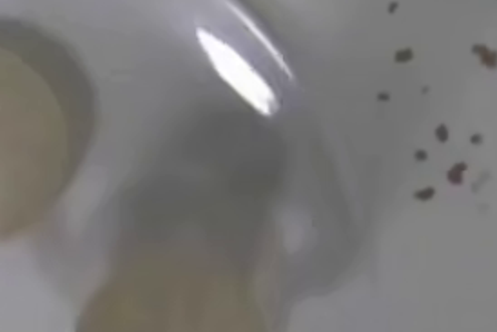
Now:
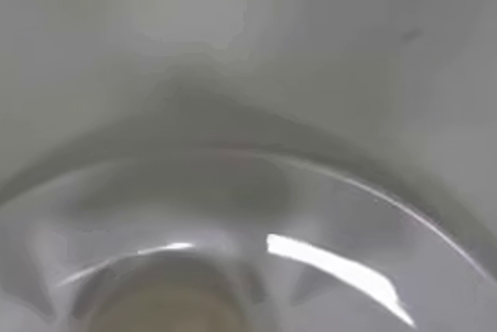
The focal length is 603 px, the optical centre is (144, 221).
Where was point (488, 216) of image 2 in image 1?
[330, 55]
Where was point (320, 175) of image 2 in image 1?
out of view
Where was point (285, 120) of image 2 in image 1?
out of view
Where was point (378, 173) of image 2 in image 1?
out of view
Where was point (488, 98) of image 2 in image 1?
out of view
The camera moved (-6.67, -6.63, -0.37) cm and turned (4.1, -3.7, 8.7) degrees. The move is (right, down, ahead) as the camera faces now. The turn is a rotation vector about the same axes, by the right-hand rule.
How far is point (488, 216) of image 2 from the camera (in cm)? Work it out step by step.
In image 1: (330, 55)
Lens distortion: small
Corrected for the turn = (330, 55) rotated by (-4.1, 3.7, -8.7) degrees = (345, 69)
Shift in y = 69 - 216 = -147 px
Pixels from centre = 69 - 221 = -152 px
Depth = (focal length * move down - pixels from centre * move ahead) / shift = (603 * (-6.63) - (-152) * (-0.37)) / (-147) = (-3997.89 - 56.24) / (-147) = -4054.13 / (-147) = 27.6 cm
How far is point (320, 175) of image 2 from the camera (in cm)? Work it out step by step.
In image 1: out of view, so can't triangulate
Estimated depth ~ 24.2 cm
